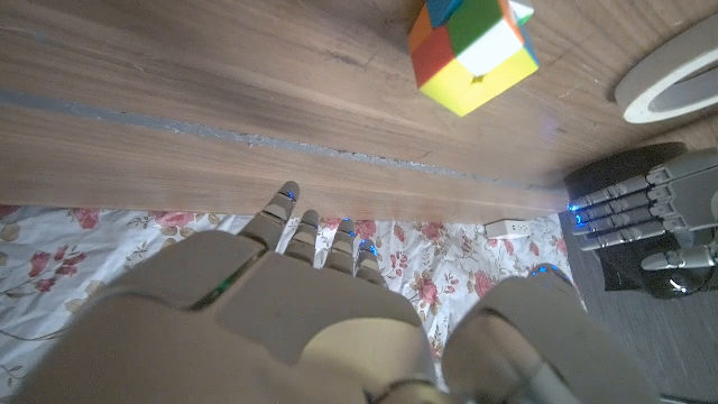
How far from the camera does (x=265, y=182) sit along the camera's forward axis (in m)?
0.354

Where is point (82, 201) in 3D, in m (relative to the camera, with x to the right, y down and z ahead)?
(-0.390, -0.012, 0.349)

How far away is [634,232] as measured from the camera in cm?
36.0

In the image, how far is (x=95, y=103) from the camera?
0.193 meters

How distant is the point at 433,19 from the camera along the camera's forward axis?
0.457ft

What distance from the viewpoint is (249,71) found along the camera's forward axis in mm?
181

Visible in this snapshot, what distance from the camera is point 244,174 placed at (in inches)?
12.81

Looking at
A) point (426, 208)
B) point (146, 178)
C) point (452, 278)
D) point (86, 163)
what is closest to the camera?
point (86, 163)

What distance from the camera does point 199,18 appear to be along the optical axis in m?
0.145

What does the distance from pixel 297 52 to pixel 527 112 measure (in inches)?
9.46

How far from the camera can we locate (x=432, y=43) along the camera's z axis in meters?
0.138

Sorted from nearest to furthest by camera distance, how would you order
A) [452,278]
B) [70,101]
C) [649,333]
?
[70,101] → [452,278] → [649,333]

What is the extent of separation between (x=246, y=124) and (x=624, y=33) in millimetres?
309

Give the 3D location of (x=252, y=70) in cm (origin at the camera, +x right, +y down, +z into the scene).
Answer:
(-7.9, -9.4, 18.1)

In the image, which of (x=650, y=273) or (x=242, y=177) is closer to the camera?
(x=242, y=177)

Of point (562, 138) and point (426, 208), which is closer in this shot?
point (562, 138)

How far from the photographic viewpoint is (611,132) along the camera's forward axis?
32.9cm

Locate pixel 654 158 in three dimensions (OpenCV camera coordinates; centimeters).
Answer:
(43.0, -7.1, 37.1)

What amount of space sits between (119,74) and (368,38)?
172mm

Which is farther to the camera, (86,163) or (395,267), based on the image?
(395,267)

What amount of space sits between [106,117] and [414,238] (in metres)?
0.586

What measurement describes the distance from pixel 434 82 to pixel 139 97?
0.713 feet

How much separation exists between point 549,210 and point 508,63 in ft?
2.452
